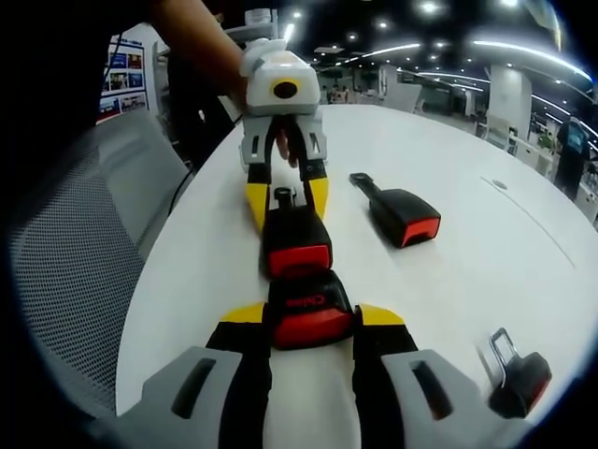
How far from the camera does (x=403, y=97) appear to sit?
4.174 feet

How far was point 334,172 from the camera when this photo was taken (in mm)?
319

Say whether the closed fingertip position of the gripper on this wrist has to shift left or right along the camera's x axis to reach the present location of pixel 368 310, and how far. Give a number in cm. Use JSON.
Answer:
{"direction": "right", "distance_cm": 3.0}

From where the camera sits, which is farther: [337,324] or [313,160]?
[313,160]

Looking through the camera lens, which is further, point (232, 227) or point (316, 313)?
point (232, 227)

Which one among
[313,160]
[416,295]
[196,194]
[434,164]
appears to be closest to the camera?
[416,295]

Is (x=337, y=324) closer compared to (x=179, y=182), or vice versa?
(x=337, y=324)

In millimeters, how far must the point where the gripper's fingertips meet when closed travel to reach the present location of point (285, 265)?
38

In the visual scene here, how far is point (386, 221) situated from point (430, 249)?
54 millimetres

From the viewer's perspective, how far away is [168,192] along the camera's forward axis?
0.301 m

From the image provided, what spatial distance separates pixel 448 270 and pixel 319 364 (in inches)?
5.33

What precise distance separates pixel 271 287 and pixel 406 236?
0.121m

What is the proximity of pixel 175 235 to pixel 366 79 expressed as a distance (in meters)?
6.735

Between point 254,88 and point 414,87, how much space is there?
1.677 meters

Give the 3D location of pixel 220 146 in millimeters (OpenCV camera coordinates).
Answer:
(-282, -245, 578)

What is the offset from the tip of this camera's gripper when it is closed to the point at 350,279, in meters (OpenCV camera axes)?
(0.032, -0.016, 0.023)

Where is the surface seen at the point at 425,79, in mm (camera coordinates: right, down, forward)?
(3477, -4098, 3805)

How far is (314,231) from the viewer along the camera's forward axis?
15.4 cm

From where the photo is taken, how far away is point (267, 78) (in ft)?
0.463

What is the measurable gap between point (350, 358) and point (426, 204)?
0.160 metres

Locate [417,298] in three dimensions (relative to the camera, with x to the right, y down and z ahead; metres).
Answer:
(0.085, 0.060, 0.125)

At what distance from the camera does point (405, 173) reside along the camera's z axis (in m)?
0.307

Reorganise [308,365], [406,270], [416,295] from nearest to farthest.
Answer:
[308,365] → [416,295] → [406,270]

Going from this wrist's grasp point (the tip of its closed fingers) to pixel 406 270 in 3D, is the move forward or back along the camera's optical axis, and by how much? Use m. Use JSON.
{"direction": "forward", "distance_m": 0.023}

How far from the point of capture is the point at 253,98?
15.8 cm

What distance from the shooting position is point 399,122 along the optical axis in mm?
770

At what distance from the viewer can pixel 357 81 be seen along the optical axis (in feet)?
16.355
